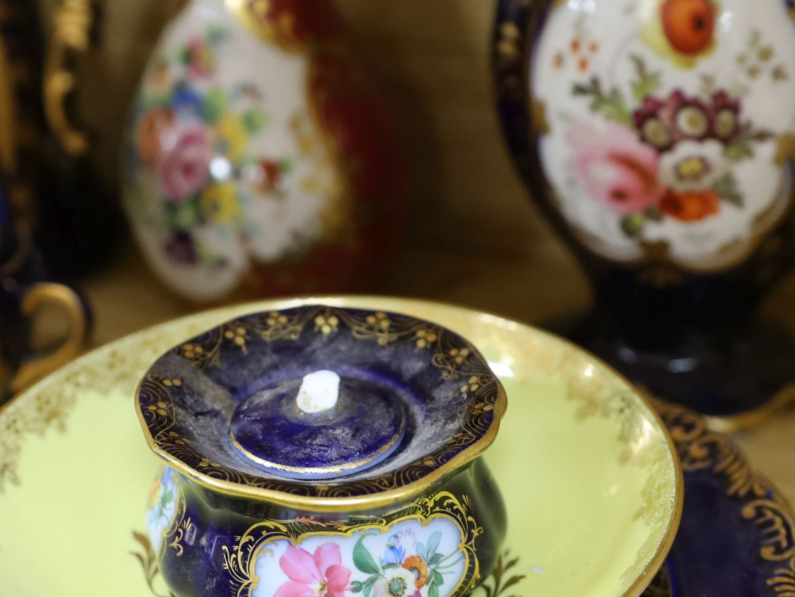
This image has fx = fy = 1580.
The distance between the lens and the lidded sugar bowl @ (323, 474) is 31.8 cm.
